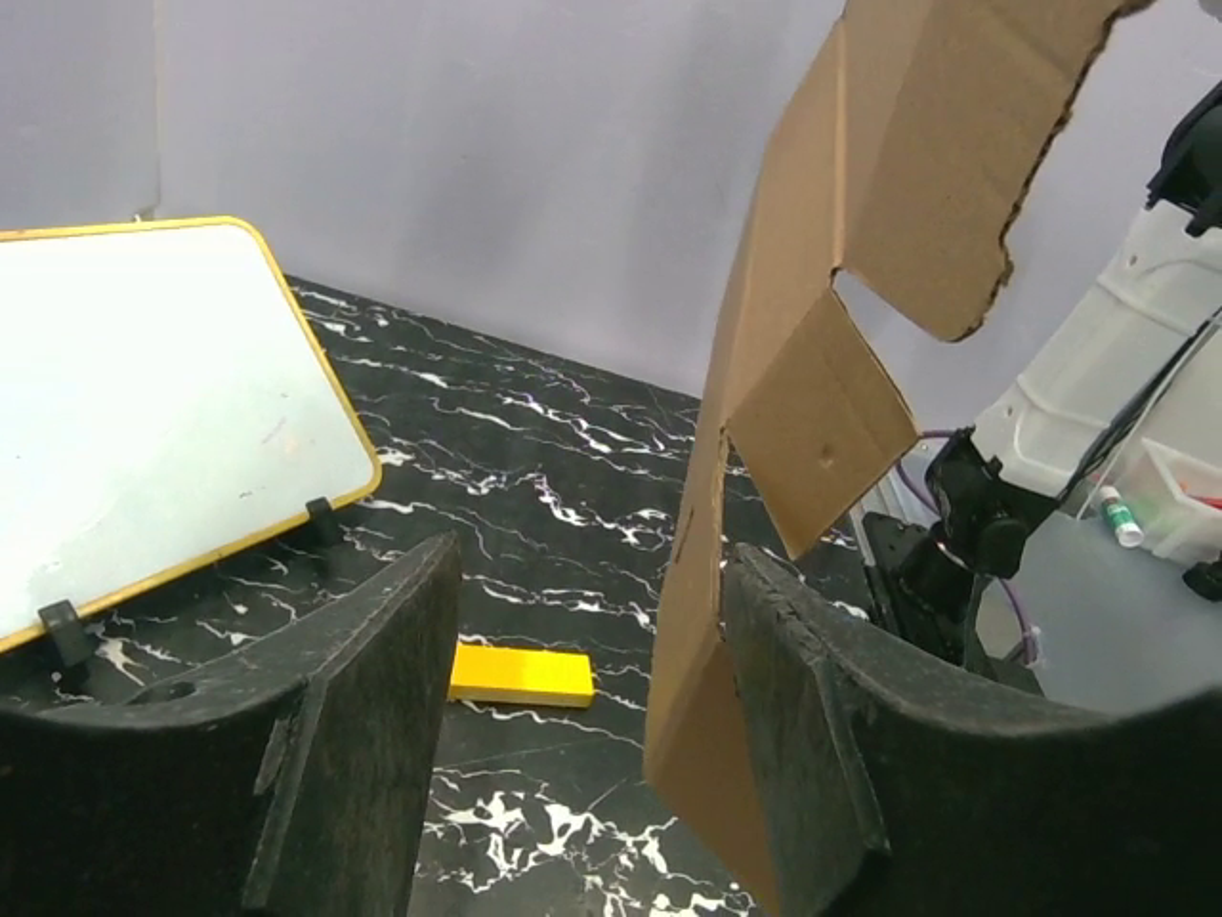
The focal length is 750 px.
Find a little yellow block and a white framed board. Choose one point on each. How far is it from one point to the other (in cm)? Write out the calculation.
Little yellow block: pixel (489, 673), depth ≈ 43.1 cm
White framed board: pixel (176, 411), depth ≈ 43.6 cm
Gap in the image plane ≈ 23.9 cm
Depth gap = 43.6 - 43.1 = 0.5 cm
Distance = sqrt(gap in the image plane^2 + depth gap^2) = sqrt(23.9^2 + 0.5^2) = 23.9 cm
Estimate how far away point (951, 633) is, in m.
0.590
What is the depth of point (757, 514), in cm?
66.4
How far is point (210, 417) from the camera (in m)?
0.448
